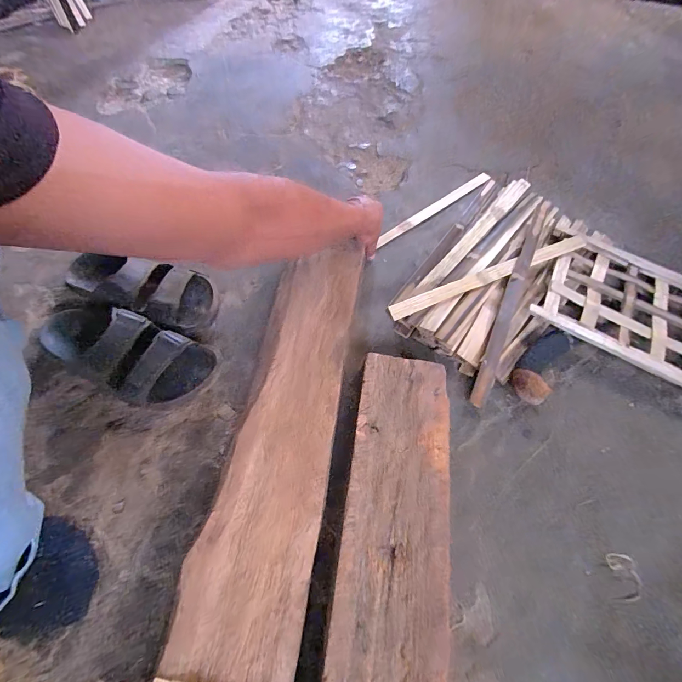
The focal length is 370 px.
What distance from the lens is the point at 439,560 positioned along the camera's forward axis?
1.219 ft

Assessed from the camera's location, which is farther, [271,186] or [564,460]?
[564,460]

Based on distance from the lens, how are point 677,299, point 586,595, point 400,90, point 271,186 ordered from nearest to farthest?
point 271,186
point 586,595
point 677,299
point 400,90

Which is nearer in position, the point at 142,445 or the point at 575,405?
the point at 142,445

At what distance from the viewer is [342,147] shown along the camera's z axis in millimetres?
777

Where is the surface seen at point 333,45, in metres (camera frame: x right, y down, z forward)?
(-0.021, -0.833, 1.031)

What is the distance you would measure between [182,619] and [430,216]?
2.191 feet

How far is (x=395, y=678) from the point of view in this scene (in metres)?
0.33

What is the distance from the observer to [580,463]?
471 mm

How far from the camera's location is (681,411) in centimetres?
50.3

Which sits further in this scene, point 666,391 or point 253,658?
point 666,391

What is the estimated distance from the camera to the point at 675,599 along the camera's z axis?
39.4cm

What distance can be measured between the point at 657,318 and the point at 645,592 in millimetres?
386

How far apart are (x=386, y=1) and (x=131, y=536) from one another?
1.54 metres

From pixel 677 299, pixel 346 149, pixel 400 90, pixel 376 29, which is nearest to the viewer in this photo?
pixel 677 299

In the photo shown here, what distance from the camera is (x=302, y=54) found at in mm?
976

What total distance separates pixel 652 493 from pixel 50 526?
703 mm

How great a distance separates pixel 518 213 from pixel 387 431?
0.47 meters

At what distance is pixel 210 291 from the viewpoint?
0.56 metres

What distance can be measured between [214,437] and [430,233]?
1.597 feet

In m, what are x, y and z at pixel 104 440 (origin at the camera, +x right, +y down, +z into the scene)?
(-0.298, 0.125, 0.461)

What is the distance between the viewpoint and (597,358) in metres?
0.54

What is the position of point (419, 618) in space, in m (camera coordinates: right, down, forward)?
(0.074, 0.263, 0.347)
